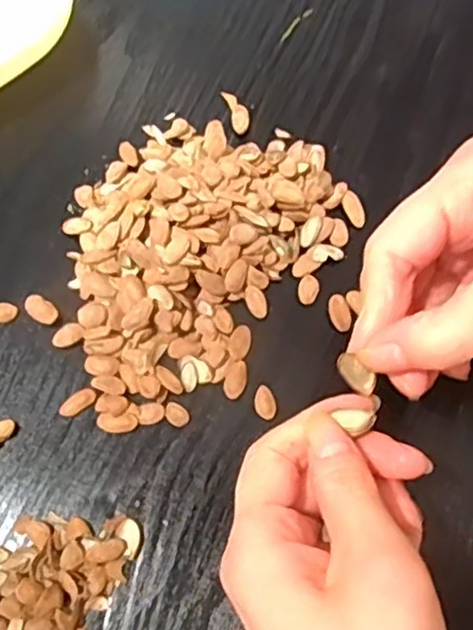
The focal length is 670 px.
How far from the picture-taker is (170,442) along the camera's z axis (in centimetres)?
27.1

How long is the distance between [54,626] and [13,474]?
62 millimetres

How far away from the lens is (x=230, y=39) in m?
0.347

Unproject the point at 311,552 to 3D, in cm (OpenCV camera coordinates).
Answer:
(2.3, 7.5, 20.4)

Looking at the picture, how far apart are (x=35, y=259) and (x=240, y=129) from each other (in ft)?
0.372

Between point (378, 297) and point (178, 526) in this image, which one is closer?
point (378, 297)

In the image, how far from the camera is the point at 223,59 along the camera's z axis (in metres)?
0.342

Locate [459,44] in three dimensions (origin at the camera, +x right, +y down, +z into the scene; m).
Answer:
(0.109, -0.131, 0.343)

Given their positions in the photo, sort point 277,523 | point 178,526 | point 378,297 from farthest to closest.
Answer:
1. point 178,526
2. point 378,297
3. point 277,523

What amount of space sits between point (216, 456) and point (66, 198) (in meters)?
0.139

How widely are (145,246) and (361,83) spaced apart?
140 mm

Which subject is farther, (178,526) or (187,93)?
(187,93)

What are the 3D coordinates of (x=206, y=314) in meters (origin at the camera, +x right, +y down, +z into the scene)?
(-0.013, 0.001, 0.287)

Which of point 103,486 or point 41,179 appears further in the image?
point 41,179

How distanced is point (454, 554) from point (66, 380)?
0.569ft

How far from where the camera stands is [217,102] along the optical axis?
329 mm

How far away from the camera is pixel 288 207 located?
0.298m

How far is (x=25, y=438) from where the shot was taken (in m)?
0.270

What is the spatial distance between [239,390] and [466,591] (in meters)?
0.118

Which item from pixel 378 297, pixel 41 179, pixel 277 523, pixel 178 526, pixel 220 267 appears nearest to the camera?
pixel 277 523

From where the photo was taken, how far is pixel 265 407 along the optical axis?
27.4 centimetres

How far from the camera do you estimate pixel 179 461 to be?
0.882 feet

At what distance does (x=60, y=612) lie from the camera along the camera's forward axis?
0.238m
